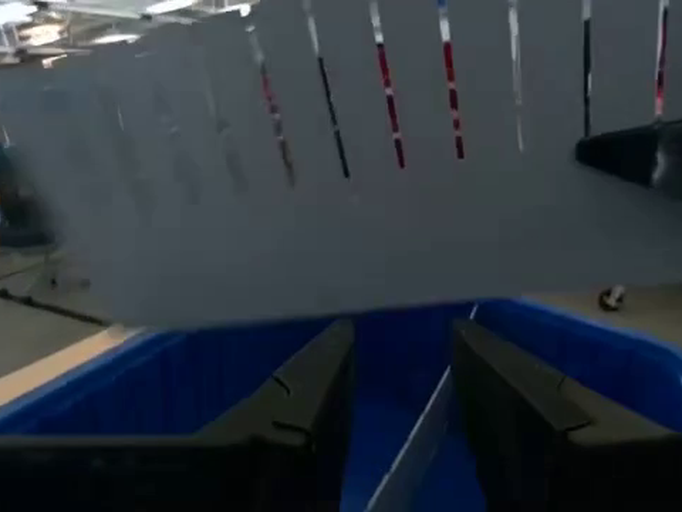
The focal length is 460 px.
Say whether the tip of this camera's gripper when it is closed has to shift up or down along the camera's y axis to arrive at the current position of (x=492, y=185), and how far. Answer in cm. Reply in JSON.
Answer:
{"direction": "up", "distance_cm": 6.0}

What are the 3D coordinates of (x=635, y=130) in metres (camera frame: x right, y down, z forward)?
(0.145, -0.062, 0.218)

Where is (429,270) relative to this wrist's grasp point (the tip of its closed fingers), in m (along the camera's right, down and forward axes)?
(0.040, -0.011, 0.178)

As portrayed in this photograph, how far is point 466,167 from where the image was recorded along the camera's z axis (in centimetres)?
25.5

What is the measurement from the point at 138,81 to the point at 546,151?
0.23 m

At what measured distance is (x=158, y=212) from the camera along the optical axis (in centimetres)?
30.2

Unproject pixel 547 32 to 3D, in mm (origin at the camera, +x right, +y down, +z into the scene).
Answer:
(100, -109, 217)

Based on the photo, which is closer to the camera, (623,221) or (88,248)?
(623,221)

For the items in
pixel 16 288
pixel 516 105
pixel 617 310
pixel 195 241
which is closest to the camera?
pixel 516 105

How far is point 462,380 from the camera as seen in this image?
9.6 cm

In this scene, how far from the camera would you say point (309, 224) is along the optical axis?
0.955 ft

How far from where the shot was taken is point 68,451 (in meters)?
0.04

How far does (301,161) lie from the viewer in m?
0.28

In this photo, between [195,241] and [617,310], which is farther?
[617,310]

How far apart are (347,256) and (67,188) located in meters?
0.18

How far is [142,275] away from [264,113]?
0.473ft

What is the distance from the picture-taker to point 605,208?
0.788 feet

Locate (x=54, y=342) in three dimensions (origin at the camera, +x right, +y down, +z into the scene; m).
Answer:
(-1.633, 0.492, 2.693)

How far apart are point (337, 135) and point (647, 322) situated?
102.99 inches

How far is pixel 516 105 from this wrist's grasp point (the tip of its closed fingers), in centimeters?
17.7

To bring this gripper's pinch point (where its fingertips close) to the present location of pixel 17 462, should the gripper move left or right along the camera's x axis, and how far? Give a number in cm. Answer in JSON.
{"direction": "left", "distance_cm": 4.1}

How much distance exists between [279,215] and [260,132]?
5.1 cm

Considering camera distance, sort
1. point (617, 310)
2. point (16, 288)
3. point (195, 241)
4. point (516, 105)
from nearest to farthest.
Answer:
point (516, 105) < point (195, 241) < point (617, 310) < point (16, 288)

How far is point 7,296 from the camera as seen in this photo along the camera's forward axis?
349.0 cm

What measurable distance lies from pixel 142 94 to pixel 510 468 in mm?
277

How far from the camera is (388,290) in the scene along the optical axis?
298 mm

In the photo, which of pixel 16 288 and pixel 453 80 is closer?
pixel 453 80
